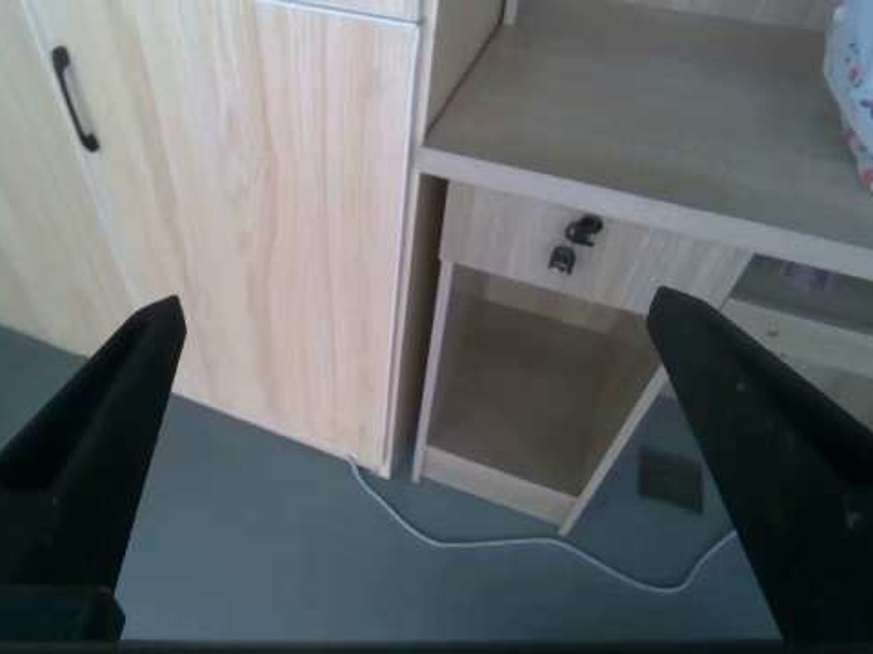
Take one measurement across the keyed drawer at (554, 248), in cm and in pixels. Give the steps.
Physical span ≈ 27.4 cm
Edges: (445, 221), (727, 291)
Span in pixels = √((727 - 445)² + (291 - 221)²) = 291 px
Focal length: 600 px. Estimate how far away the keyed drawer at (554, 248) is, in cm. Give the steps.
Depth = focal length × physical span / span in pixels = 600 × 27.4 / 291 = 56.5 cm
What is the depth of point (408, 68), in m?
0.51
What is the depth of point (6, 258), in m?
0.97
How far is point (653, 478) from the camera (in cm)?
105.2
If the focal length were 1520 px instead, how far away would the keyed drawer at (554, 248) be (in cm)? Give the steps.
Depth = focal length × physical span / span in pixels = 1520 × 27.4 / 291 = 143.1 cm
